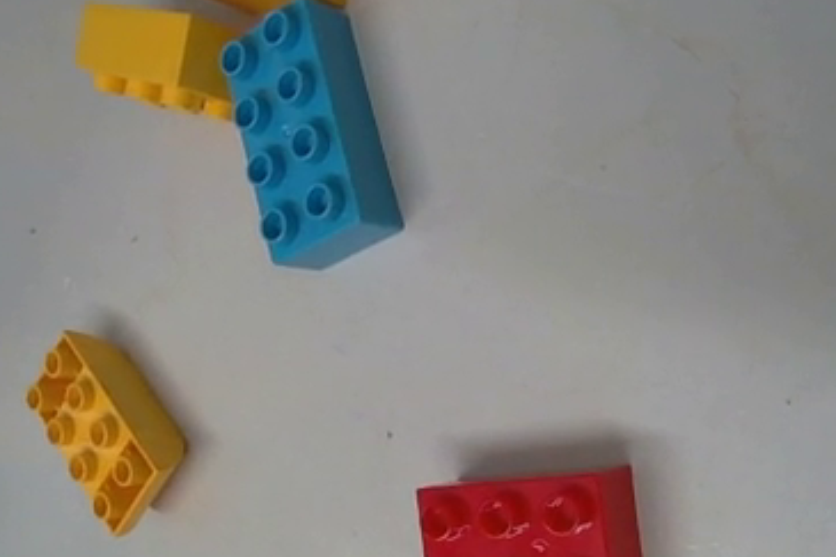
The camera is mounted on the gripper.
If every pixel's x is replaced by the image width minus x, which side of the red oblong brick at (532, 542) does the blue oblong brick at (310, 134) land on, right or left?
Right
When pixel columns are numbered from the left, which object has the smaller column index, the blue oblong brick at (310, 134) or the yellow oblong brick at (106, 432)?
The yellow oblong brick
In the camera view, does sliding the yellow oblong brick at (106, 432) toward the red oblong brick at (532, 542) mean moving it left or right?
Right
